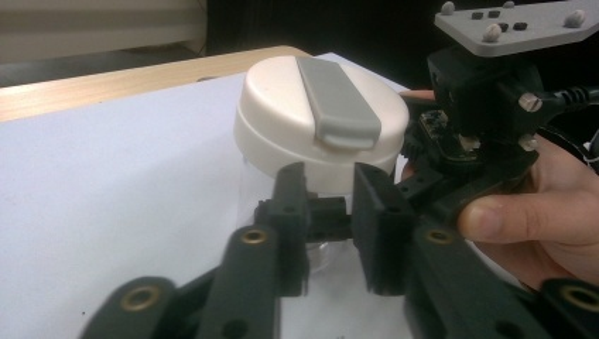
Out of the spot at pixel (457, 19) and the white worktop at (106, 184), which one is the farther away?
Probably the white worktop at (106, 184).
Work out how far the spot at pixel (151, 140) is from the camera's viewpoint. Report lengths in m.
Approximately 0.270 m.
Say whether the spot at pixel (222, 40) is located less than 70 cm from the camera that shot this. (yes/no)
No.
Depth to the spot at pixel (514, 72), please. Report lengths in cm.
11.7 cm.
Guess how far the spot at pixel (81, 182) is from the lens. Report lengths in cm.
The depth is 21.8 cm.
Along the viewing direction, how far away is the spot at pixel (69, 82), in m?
Estimated at 0.351 m.
